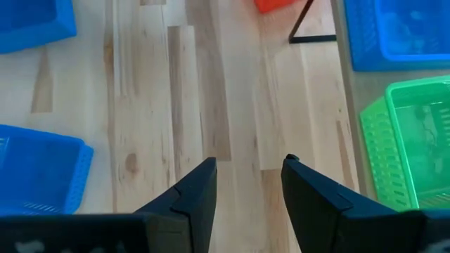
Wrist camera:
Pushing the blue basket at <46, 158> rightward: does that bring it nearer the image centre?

yes

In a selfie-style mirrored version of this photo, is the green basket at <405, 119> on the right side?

no

